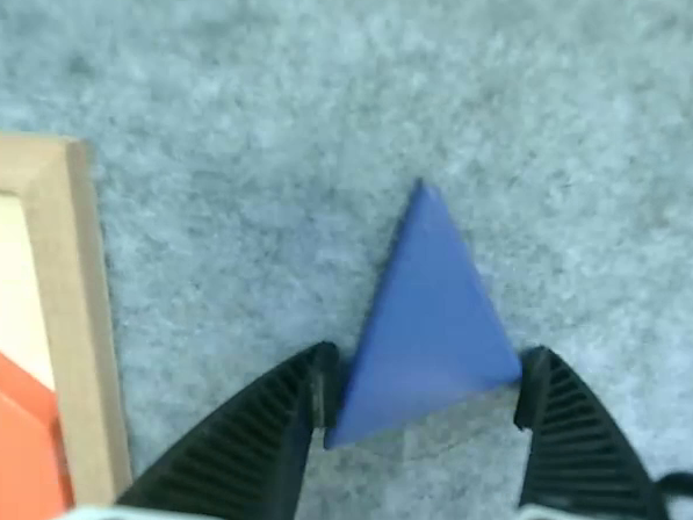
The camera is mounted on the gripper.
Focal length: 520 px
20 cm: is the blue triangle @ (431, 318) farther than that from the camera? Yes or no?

no

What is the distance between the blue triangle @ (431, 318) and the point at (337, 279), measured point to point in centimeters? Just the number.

2.2

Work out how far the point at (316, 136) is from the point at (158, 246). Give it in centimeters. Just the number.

4.1

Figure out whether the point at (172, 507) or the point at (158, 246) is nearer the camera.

point at (172, 507)

